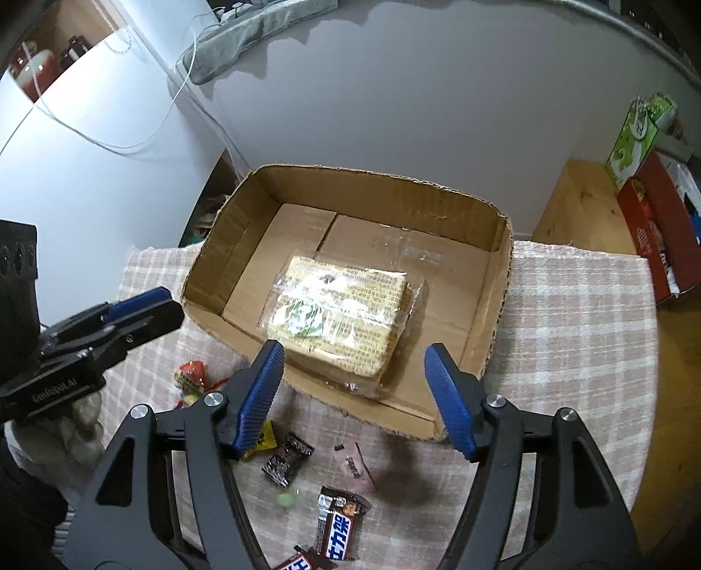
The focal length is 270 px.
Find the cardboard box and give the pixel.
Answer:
[500,280]

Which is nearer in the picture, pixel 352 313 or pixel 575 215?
pixel 352 313

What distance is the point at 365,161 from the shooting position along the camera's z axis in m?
0.680

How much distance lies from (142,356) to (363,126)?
2.099 feet

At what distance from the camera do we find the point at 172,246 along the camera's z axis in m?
0.537

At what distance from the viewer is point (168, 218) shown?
0.517m

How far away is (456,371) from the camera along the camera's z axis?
3.61 inches

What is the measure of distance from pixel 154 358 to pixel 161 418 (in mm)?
313

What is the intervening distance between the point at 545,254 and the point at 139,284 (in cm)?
55.5

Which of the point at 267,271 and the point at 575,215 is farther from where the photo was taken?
the point at 575,215

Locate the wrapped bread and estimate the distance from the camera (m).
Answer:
(340, 313), 0.196 m

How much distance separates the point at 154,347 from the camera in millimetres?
291

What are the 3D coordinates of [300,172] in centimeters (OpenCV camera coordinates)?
(-4.9, -10.1, 24.5)

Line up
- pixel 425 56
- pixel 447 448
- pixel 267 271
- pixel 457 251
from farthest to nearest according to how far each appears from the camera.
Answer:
pixel 425 56
pixel 267 271
pixel 457 251
pixel 447 448

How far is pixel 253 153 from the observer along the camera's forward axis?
69.0cm

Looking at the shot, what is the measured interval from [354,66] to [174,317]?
545 mm

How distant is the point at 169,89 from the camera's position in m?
0.422

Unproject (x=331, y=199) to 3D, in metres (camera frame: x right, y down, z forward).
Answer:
(-0.020, -0.077, 0.262)

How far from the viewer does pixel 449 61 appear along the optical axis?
370mm
